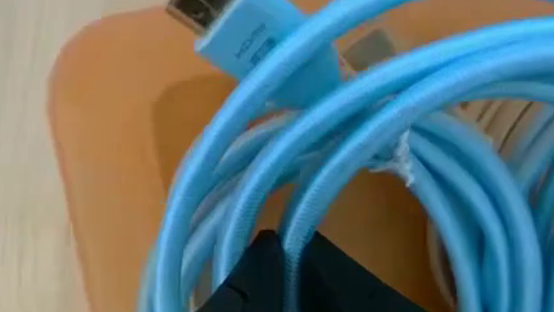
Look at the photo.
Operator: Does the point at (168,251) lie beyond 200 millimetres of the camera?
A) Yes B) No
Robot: B
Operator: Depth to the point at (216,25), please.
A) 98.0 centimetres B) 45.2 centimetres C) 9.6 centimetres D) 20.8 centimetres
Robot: C
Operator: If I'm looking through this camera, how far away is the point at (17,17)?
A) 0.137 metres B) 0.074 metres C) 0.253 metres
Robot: A
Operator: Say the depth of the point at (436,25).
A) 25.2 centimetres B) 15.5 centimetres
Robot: B
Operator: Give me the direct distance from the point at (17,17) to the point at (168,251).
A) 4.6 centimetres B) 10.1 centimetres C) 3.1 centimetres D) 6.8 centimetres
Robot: B
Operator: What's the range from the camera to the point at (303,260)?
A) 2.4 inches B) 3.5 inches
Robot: B
